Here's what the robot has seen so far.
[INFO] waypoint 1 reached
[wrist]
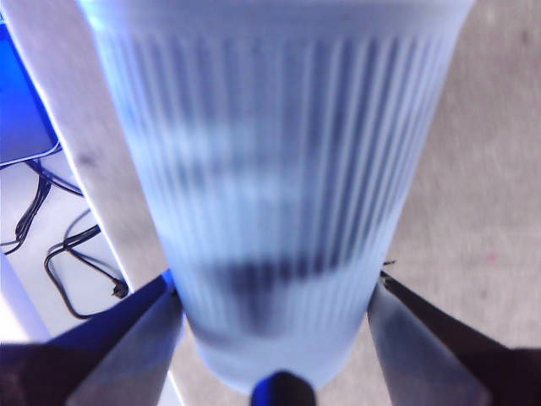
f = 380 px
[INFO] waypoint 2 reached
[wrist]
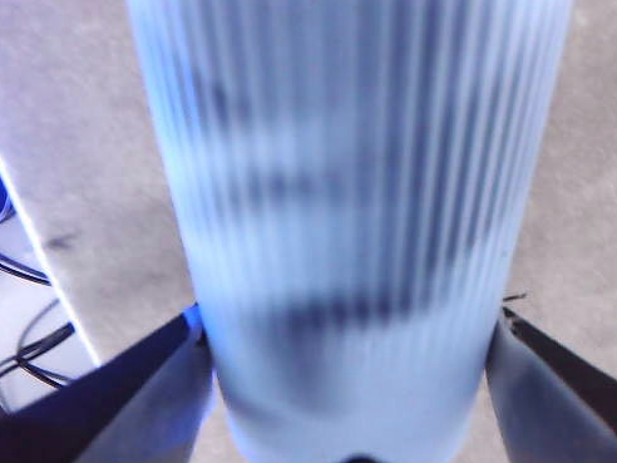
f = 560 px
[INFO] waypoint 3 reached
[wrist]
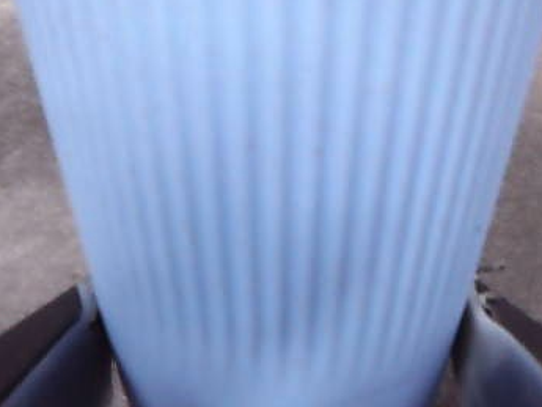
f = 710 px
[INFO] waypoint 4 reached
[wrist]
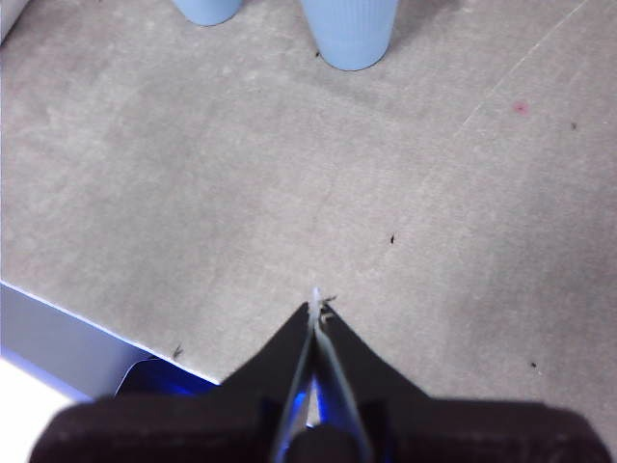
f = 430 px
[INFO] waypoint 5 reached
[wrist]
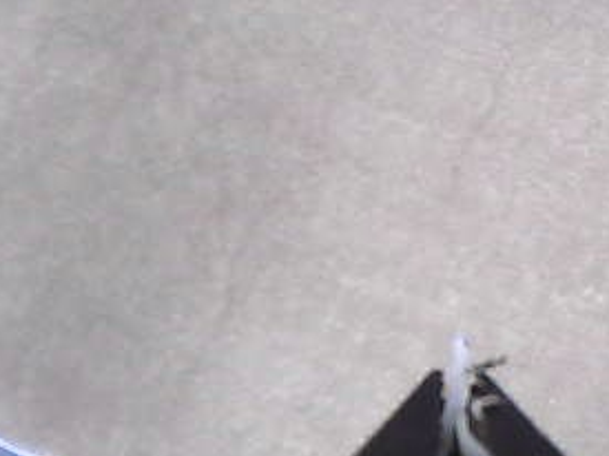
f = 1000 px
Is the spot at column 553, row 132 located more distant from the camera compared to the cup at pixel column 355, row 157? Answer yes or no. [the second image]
yes
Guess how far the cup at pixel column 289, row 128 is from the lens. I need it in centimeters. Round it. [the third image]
7 centimeters
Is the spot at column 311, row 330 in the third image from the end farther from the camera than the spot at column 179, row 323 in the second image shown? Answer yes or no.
no
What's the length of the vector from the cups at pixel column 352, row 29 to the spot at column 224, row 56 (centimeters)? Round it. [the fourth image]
13 centimeters
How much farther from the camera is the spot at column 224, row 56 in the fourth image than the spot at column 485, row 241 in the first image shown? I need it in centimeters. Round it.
7 centimeters
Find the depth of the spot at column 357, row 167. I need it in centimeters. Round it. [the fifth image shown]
31 centimeters
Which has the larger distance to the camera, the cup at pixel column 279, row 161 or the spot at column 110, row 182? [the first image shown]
the spot at column 110, row 182
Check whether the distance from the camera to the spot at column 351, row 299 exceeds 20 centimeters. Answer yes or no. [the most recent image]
yes
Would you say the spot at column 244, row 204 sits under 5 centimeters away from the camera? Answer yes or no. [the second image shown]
no
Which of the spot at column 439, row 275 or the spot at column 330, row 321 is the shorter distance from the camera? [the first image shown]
the spot at column 330, row 321
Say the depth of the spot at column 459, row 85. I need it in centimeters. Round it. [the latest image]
31 centimeters
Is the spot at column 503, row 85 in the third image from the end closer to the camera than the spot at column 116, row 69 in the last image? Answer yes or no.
yes
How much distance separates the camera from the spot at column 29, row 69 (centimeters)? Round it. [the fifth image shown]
35 centimeters
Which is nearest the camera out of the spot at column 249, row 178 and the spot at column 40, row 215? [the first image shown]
the spot at column 249, row 178
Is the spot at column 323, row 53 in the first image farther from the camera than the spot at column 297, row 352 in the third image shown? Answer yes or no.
no
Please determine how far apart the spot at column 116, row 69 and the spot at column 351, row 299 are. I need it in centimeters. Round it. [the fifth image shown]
11 centimeters
